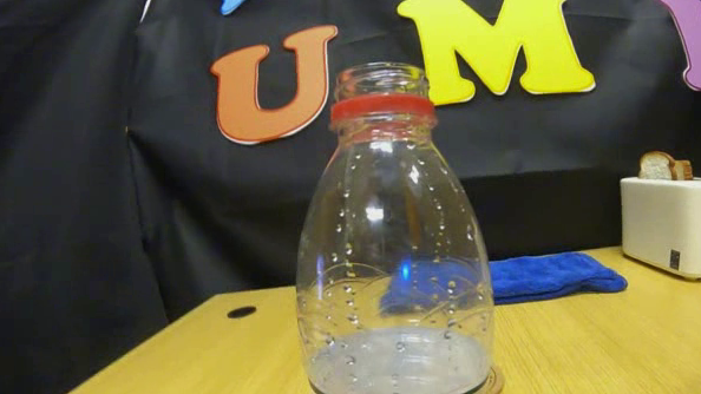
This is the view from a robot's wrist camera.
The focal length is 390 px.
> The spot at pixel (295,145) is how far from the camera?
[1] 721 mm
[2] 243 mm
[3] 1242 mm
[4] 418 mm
[1]
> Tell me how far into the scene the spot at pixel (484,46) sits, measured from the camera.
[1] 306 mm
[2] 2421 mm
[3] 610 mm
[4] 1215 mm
[3]
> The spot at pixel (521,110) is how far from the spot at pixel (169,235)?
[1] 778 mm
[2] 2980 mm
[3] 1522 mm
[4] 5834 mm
[1]
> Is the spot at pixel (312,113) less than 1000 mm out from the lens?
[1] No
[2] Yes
[2]
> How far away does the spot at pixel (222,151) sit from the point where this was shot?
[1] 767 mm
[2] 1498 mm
[1]
